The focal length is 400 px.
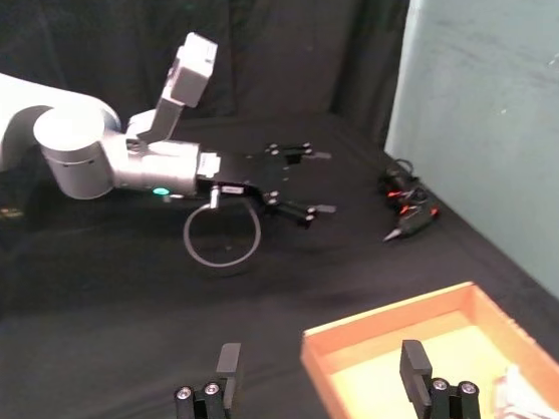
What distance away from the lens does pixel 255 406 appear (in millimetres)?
333

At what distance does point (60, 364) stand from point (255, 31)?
0.740m

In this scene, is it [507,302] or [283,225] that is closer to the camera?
[507,302]

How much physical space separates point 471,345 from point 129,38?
798 millimetres

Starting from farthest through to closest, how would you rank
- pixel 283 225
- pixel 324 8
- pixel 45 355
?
pixel 324 8, pixel 283 225, pixel 45 355

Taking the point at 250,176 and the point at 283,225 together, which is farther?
the point at 283,225

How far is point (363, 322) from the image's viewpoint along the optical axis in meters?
0.375

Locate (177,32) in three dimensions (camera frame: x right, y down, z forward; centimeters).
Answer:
(-20.9, -36.3, 81.7)

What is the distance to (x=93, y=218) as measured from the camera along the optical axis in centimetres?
52.1

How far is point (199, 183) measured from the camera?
0.416 meters

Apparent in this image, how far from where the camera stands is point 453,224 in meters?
0.577

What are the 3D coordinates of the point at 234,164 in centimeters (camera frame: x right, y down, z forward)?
(-4.8, -4.8, 42.5)

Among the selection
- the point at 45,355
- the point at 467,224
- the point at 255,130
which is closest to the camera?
the point at 45,355

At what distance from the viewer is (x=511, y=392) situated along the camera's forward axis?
319mm

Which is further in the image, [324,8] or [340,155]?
[324,8]

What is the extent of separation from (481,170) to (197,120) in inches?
25.09

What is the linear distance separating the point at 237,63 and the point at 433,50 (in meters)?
0.496

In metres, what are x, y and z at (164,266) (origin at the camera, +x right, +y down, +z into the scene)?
(-0.134, 0.066, 0.462)

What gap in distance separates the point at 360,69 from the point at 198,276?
30.35 inches

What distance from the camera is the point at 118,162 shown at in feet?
1.291

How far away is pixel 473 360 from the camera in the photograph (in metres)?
0.383

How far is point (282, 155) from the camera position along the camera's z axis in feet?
1.455

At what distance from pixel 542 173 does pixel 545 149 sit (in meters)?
0.047
